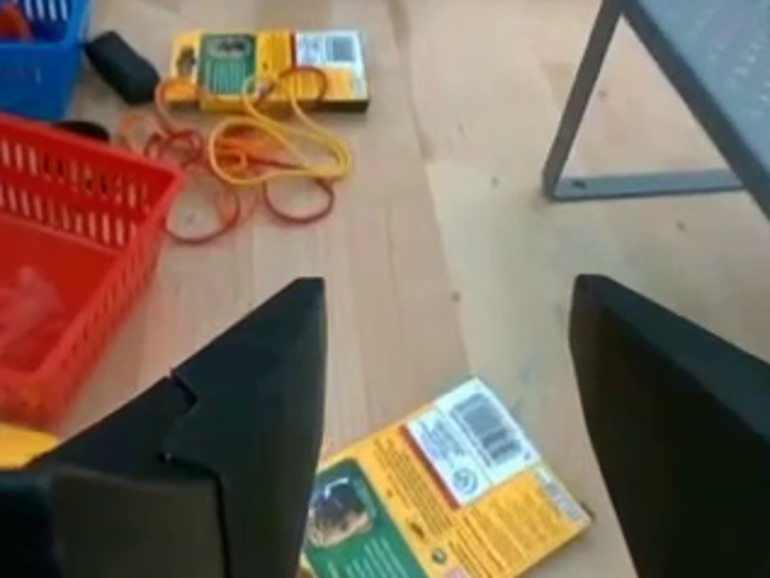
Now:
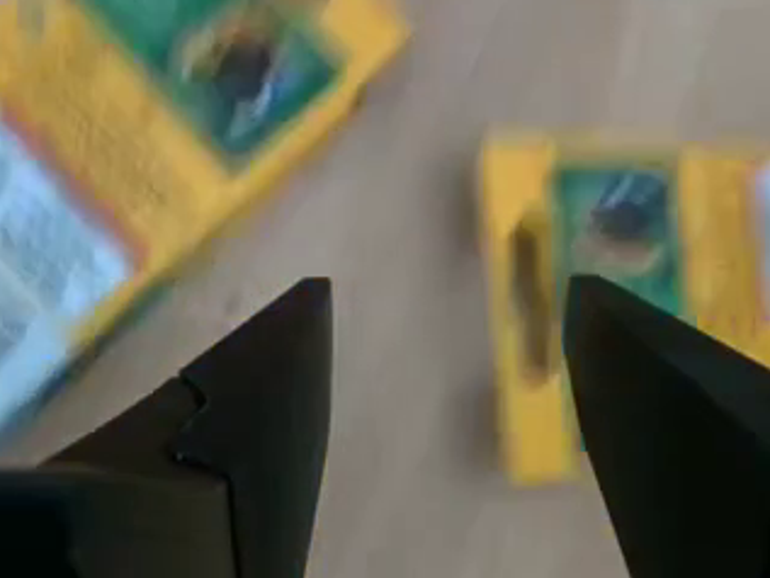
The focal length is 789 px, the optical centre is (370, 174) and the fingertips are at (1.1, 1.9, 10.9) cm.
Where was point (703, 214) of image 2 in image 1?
[384, 470]
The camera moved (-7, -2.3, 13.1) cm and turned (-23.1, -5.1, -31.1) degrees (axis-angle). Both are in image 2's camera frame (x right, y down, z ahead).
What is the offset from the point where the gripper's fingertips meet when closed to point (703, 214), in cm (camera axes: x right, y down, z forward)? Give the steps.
In image 1: (384, 470)
Lens distortion: small
Without the rotation = (384, 470) rotated by (23.1, 5.1, 31.1) degrees = (385, 139)
Shift in x = 385 − 703 = -318 px
Pixels from centre = 385 − 370 = 15 px
Depth = (focal length × move right − pixels from centre × move ahead) / shift = (789 × (-7) − 15 × 13.1) / (-318) = (-5523 − 196.5) / (-318) = -5719.5 / (-318) = 18.0 cm
Right of the camera = (x − centre x) × depth / focal length = (703 − 370) × 18.0 / 789 = 7.6 cm
Down from the camera = (y − centre y) × depth / focal length = (214 − 174) × 18.0 / 789 = 0.9 cm
Offset = (right, down, depth) − fingertips = (7.6, 0.9, 18.0) − (1.1, 1.9, 10.9) = (6.5, -1.0, 7.1) cm
Between the fingers? no
